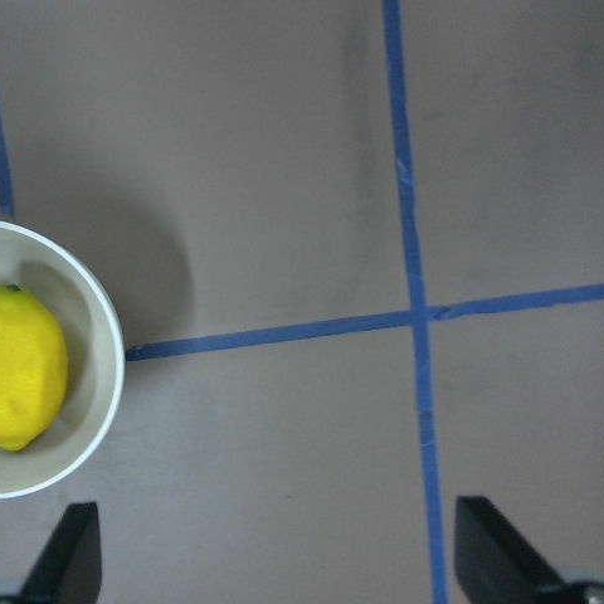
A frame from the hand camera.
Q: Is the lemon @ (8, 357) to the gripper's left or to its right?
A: left
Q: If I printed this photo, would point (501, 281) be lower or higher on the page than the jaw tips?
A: higher
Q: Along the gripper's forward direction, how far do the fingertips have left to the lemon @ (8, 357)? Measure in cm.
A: 16.0 cm
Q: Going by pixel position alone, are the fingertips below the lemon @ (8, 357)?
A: yes
